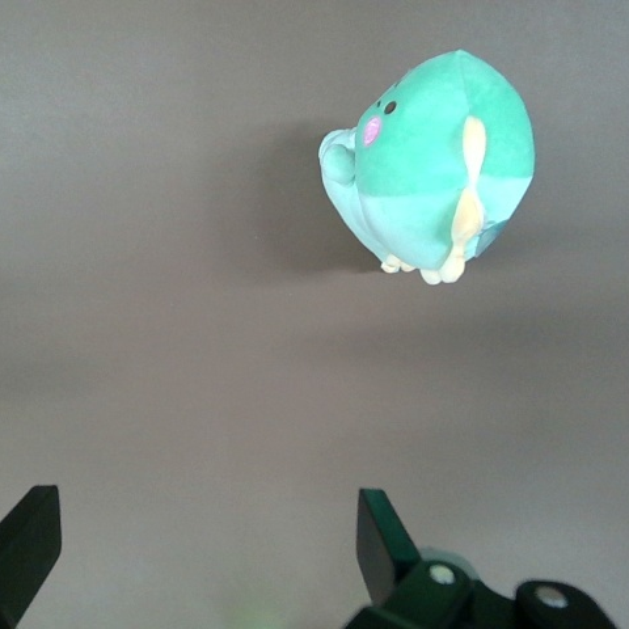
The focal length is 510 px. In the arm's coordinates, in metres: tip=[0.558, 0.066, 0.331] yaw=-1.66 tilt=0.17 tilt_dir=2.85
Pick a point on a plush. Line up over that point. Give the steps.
Plush: pixel (431, 173)
Where the gripper would land: (243, 280)
Gap right in the picture ≈ 0.112 m
Gap up in the picture ≈ 0.099 m
Picture right, in the arm's axes = (cos(yaw), sin(yaw)) = (cos(-1.66), sin(-1.66)) = (-0.089, -0.996)
Picture up, in the arm's axes = (-sin(yaw), cos(yaw)) = (0.996, -0.089)
Move = gap right × picture right + gap up × picture up = 0.112 × (-0.089, -0.996) + 0.099 × (0.996, -0.089) = (0.089, -0.120) m
Target = tip + move = (0.558, 0.066) + (0.089, -0.120) = (0.647, -0.054) m
Length of the move = √(0.089² + (-0.120)²) = 0.149 m
Already lined up (within 0.02 m)? 0.149 ≥ 0.02, so no
